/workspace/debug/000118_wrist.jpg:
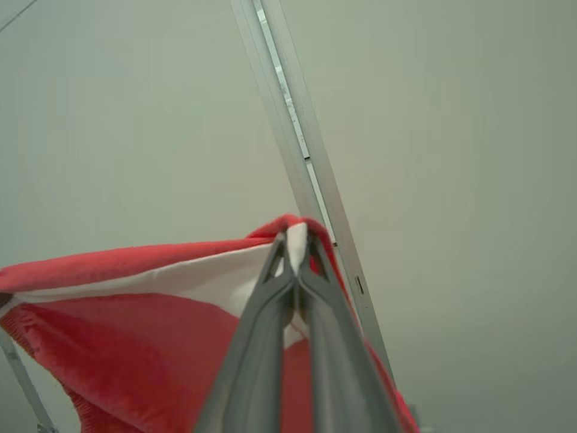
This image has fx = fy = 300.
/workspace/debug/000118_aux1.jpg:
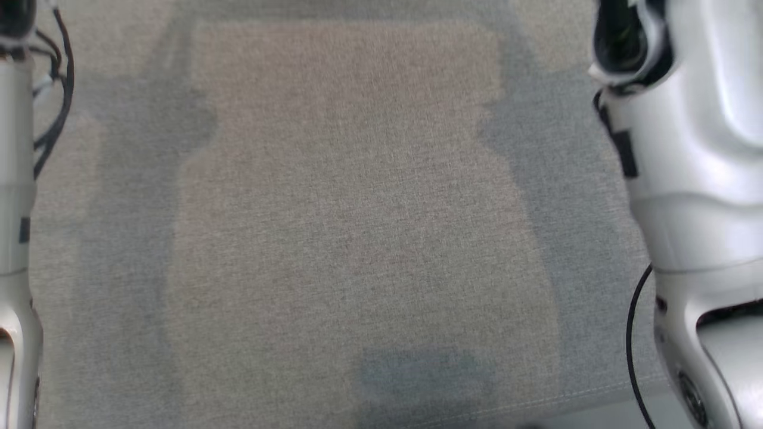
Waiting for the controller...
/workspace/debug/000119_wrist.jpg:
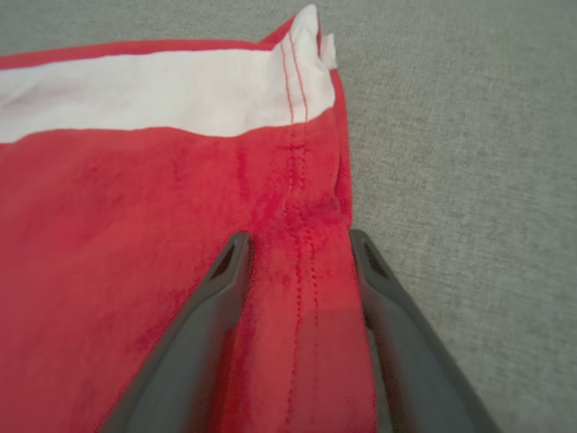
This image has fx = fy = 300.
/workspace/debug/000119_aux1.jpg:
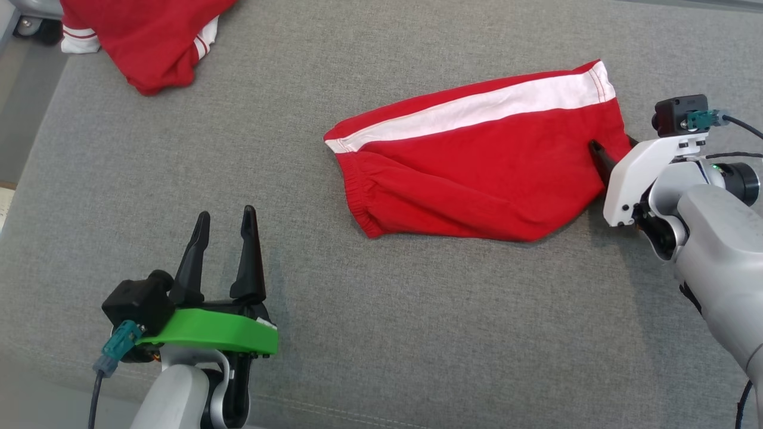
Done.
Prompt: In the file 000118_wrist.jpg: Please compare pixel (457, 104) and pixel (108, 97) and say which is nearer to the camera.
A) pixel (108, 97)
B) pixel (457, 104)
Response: B

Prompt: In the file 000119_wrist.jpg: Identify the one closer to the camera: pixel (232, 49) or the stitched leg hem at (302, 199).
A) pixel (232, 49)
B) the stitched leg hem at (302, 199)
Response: B

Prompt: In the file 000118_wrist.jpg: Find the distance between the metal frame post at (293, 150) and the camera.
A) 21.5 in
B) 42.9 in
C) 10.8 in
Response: A

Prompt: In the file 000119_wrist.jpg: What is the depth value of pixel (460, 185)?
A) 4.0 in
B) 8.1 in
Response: A

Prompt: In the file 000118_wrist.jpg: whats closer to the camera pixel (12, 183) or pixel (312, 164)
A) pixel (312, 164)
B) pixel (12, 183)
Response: A

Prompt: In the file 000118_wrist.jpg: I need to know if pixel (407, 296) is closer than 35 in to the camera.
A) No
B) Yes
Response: B

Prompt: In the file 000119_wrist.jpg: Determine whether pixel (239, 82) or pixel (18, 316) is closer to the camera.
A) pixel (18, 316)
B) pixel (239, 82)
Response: A

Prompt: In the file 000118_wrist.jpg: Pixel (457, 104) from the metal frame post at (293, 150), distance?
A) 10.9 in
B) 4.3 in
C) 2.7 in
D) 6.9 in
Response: A

